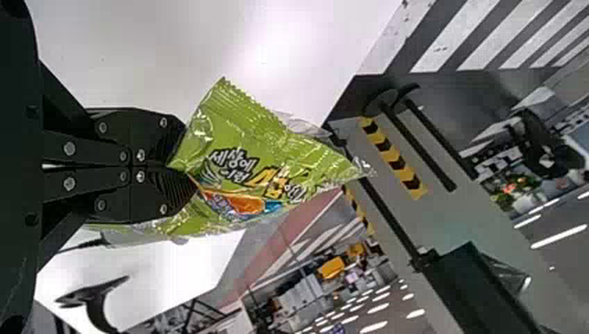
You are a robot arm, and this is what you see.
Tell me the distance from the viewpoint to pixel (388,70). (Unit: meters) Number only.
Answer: 2.10
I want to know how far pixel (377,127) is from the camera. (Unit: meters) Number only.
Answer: 2.49
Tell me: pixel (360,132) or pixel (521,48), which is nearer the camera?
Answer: pixel (360,132)
